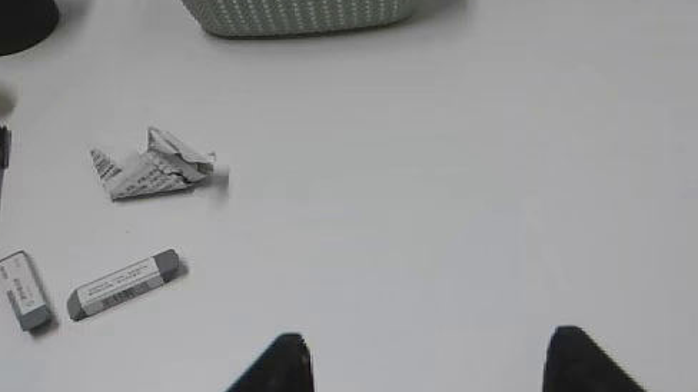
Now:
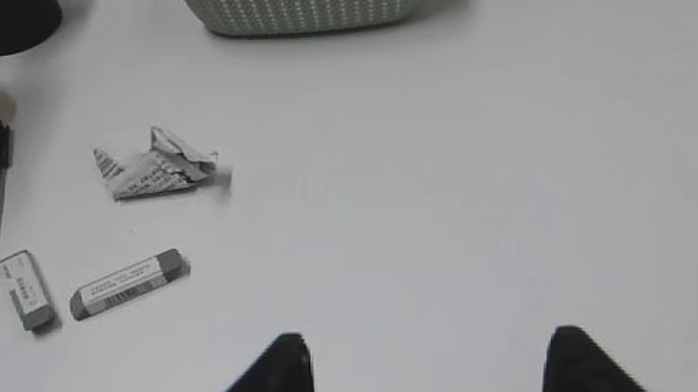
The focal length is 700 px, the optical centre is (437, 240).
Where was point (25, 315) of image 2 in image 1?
[22, 316]
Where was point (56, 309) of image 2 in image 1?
[53, 310]
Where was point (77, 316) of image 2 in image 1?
[75, 317]
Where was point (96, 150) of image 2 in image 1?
[94, 151]
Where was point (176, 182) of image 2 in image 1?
[174, 183]
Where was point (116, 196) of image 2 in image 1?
[113, 197]
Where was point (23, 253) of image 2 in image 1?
[20, 254]
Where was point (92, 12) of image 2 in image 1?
[89, 12]
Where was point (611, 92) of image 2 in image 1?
[608, 93]
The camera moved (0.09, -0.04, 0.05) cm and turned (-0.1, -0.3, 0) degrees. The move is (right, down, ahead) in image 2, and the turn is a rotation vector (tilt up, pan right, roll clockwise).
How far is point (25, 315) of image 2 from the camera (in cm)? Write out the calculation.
In image 1: (22, 316)
Lens distortion: small
Corrected for the turn = (22, 316) rotated by (0.1, 0.3, 0) degrees = (27, 315)
Shift in x = 27 - 25 = 2 px, too small to triangulate
Depth by eye: about 37.5 cm
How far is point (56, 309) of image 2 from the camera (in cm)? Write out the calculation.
In image 1: (53, 310)
Lens distortion: small
Corrected for the turn = (53, 310) rotated by (0.1, 0.3, 0) degrees = (58, 309)
Shift in x = 58 - 56 = 2 px, too small to triangulate
Depth by eye: about 39.0 cm
